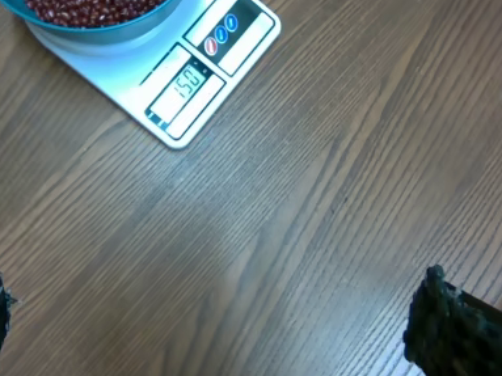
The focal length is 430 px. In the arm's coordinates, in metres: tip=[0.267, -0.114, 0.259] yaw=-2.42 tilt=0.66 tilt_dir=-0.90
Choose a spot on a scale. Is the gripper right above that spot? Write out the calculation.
Scale: pixel (171, 72)
Going straight down, the gripper lands at: (201, 251)
Error right in the image ≈ -0.027 m
Error up in the image ≈ 0.149 m
Image right, in the arm's axes = (cos(yaw), sin(yaw)) = (cos(-2.42), sin(-2.42)) = (-0.751, -0.661)
Image up, in the arm's axes = (-sin(yaw), cos(yaw)) = (0.661, -0.751)
Move = error right × image right + error up × image up = -0.027 × (-0.751, -0.661) + 0.149 × (0.661, -0.751) = (0.119, -0.094) m
New position = tip + move = (0.267, -0.114) + (0.119, -0.094) = (0.386, -0.208) m
Distance to move = √(0.119² + (-0.094)²) = 0.152 m
Lined up (within 0.02 m)? 0.152 ≥ 0.02, so no
